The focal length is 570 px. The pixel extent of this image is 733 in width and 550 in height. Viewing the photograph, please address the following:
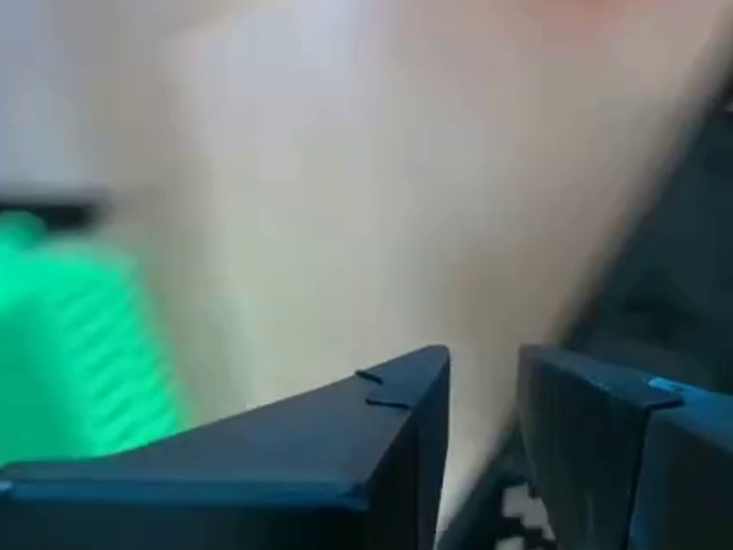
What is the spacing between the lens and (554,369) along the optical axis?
0.267 feet

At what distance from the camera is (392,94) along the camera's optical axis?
0.594 feet

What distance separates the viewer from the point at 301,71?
0.617ft

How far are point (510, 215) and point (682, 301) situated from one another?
0.194 feet

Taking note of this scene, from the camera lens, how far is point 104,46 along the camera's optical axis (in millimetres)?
204

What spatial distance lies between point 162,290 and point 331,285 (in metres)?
0.061

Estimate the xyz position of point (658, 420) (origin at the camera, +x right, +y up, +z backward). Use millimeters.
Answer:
(30, -15, -56)

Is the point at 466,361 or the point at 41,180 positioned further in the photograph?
the point at 41,180

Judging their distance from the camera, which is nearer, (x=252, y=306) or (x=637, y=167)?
(x=637, y=167)

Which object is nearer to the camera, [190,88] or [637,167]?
[637,167]

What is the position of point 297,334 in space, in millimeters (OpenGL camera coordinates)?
(-23, -20, -197)

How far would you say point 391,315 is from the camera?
18.8 cm

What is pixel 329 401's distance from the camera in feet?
0.221

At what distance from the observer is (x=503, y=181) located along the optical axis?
0.575ft

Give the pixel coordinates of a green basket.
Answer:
(9, 341)

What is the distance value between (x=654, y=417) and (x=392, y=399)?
2.9 cm

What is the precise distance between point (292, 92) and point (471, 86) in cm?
5.8

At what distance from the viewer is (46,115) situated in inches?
8.37
